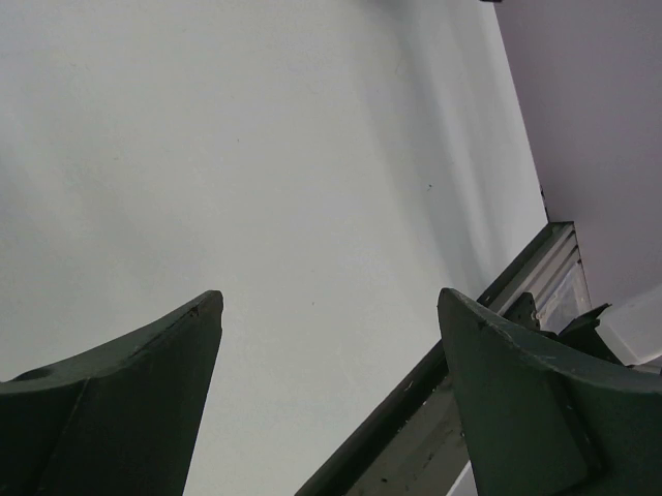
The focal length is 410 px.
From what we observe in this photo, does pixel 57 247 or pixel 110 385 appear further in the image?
pixel 57 247

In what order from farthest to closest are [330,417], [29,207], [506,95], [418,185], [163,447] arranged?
[506,95], [418,185], [330,417], [29,207], [163,447]

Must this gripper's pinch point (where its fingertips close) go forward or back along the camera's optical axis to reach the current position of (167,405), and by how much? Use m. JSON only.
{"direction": "back", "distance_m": 0.049}

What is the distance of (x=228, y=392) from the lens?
308 millimetres

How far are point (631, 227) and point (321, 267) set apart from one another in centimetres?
58.3

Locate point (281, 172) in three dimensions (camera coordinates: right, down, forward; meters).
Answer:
(-0.045, -0.068, 0.344)

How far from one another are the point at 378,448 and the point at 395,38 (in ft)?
1.435

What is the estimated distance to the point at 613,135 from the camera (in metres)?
0.611

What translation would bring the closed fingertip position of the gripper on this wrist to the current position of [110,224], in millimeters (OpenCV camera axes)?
(-144, -35, 111)

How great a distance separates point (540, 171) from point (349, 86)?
0.466 m

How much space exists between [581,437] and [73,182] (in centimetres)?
28.1

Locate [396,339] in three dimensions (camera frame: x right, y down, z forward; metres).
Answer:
(0.066, 0.094, 0.431)

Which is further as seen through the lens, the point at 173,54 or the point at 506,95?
the point at 506,95

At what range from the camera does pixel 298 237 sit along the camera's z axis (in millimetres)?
354

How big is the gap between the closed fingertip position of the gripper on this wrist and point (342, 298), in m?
0.236

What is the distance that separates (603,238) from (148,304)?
2.395 ft

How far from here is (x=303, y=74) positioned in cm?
36.2

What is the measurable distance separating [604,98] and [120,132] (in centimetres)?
65.3

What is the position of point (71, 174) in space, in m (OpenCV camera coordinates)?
(-0.162, -0.048, 0.247)

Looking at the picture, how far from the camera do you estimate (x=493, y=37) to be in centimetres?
57.3

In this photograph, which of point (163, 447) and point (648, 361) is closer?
point (163, 447)

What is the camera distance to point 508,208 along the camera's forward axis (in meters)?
0.588

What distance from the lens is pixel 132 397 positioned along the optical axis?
0.084m

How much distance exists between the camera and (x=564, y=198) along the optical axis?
707 millimetres

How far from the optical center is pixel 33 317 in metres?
0.233

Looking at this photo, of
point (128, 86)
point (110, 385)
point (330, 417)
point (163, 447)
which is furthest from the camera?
point (330, 417)

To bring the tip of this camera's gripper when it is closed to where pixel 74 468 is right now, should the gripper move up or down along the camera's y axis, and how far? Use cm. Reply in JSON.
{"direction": "down", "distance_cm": 1.9}
